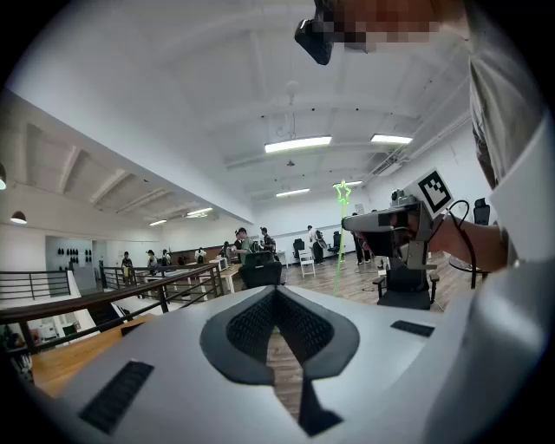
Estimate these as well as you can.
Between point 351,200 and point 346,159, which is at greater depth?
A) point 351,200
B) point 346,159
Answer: A
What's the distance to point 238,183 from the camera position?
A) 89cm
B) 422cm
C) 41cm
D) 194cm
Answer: B
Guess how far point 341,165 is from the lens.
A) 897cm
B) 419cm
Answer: B
